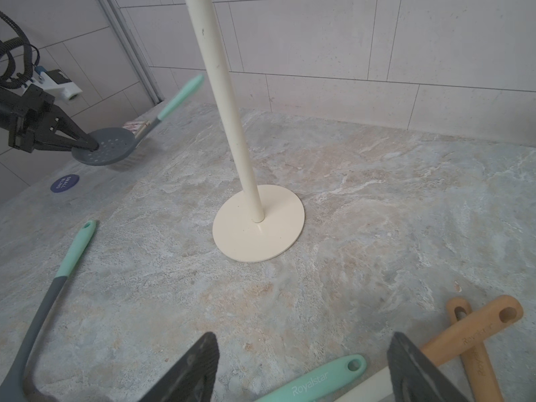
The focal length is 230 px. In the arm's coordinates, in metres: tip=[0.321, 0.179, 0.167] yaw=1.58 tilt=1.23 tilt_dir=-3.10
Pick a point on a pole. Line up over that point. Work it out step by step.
Pole: at (207, 29)
Spot straight below the gripper: (320, 397)
Offset right in the picture ≈ -0.067 m
Offset up in the picture ≈ 0.190 m
Picture right, in the arm's axes = (cos(yaw), sin(yaw)) = (cos(1.58), sin(1.58)) = (-0.009, 1.000)
Picture up, in the arm's axes = (-sin(yaw), cos(yaw)) = (-1.000, -0.009)
Move = offset right × picture right + offset up × picture up = -0.067 × (-0.009, 1.000) + 0.190 × (-1.000, -0.009) = (-0.189, -0.069) m
Target = tip + move = (0.321, 0.179) + (-0.189, -0.069) = (0.132, 0.110) m
Length of the move = √((-0.189)² + (-0.069)²) = 0.201 m
Already lined up (within 0.02 m)? 0.201 ≥ 0.02, so no
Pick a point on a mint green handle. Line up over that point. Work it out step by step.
Mint green handle: at (82, 238)
Spot straight below the gripper: (320, 397)
Offset right in the picture ≈ -0.364 m
Offset up in the picture ≈ 0.188 m
Picture right, in the arm's axes = (cos(yaw), sin(yaw)) = (cos(1.58), sin(1.58)) = (-0.009, 1.000)
Picture up, in the arm's axes = (-sin(yaw), cos(yaw)) = (-1.000, -0.009)
Move = offset right × picture right + offset up × picture up = -0.364 × (-0.009, 1.000) + 0.188 × (-1.000, -0.009) = (-0.185, -0.366) m
Target = tip + move = (0.321, 0.179) + (-0.185, -0.366) = (0.136, -0.187) m
Length of the move = √((-0.185)² + (-0.366)²) = 0.410 m
Already lined up (within 0.02 m)? 0.410 ≥ 0.02, so no
